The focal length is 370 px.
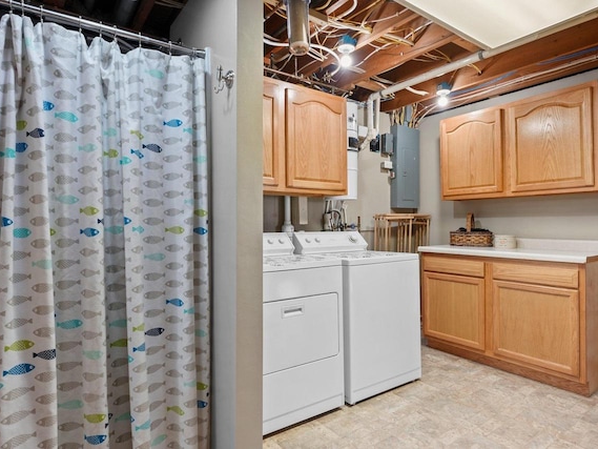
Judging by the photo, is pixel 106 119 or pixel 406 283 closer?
pixel 106 119

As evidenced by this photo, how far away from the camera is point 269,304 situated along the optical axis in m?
2.04

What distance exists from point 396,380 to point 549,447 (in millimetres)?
915

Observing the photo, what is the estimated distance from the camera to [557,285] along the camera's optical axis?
8.22ft

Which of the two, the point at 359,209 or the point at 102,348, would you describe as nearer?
the point at 102,348

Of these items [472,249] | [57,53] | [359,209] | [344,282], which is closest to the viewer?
[57,53]

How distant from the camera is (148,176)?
1.61 metres

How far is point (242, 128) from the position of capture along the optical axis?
1538 mm

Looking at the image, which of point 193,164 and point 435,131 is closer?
point 193,164

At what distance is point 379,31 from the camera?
7.49 ft

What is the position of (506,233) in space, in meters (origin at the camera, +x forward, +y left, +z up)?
(3.40, -1.91, -0.09)

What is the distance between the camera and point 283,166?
8.57 ft

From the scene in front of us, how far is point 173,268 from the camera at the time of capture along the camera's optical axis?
1620mm

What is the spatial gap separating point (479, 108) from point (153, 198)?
128 inches

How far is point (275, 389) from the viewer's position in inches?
81.1

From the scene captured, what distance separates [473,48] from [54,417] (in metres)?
3.10

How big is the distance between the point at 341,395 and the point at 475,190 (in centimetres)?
214

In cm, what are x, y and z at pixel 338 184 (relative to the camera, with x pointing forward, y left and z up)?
(291, -32, 31)

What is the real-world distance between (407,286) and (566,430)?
117cm

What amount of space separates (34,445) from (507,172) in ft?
11.2

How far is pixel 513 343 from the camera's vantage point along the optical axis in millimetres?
2767

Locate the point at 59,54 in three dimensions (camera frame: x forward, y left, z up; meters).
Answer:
(1.41, 0.90, 0.64)

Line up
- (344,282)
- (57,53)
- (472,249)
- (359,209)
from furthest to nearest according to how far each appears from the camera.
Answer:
(359,209)
(472,249)
(344,282)
(57,53)
